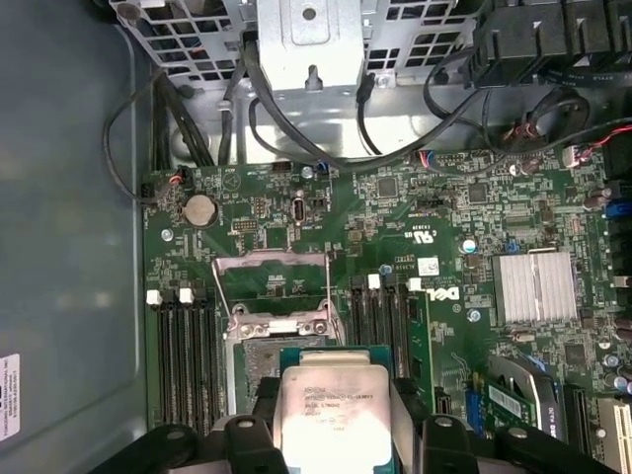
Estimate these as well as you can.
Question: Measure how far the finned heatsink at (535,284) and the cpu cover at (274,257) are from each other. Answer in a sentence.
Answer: In the real scene, the finned heatsink at (535,284) and the cpu cover at (274,257) are separated by 6.4 inches, point to point.

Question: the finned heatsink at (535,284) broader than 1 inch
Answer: Yes

